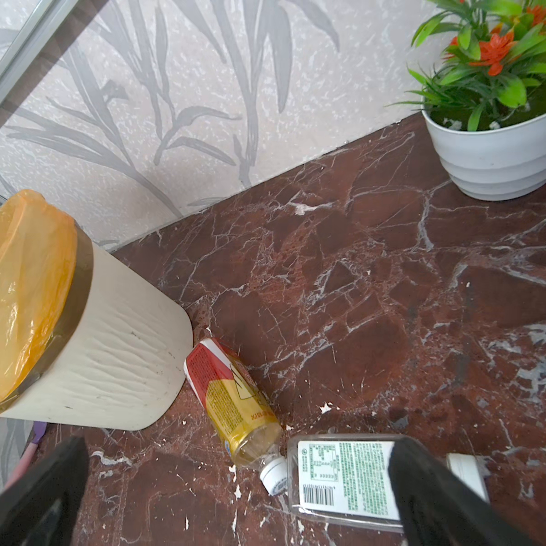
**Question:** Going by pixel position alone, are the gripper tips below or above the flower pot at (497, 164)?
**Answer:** below

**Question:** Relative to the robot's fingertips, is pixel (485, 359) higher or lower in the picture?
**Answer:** higher

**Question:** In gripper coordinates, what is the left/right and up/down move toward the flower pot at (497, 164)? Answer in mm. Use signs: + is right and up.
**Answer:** [+249, +46]

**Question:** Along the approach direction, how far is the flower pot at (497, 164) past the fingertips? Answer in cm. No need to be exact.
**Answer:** 23

